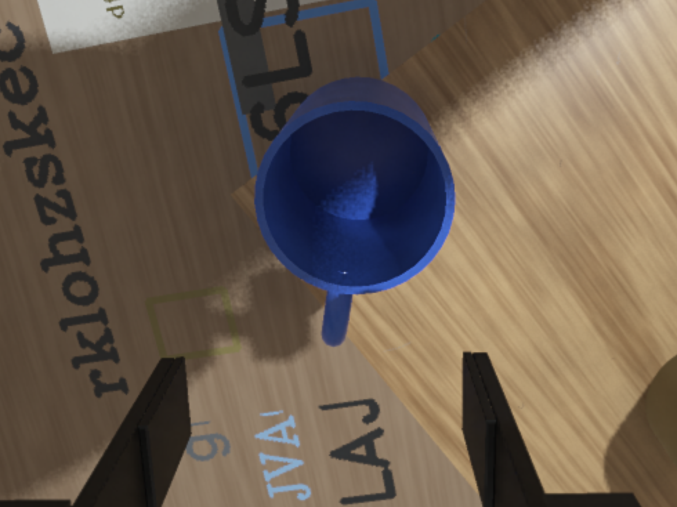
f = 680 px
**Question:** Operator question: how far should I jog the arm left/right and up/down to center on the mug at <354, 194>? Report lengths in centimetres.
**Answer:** The end effector points straight at the mug at <354, 194> after shifting 0.7 cm right and 1.4 cm up.

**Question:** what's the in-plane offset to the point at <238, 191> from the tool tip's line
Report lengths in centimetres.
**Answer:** Aligning the claw with the point at <238, 191> in the tool frame takes 4.8 cm left and 1.3 cm up.

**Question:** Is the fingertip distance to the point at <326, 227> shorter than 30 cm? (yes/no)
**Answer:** yes

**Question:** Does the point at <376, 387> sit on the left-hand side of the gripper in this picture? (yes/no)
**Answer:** no

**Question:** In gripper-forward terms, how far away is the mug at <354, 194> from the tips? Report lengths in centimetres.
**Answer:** The gripper's remaining advance to be level with the mug at <354, 194> is 15.4 cm.

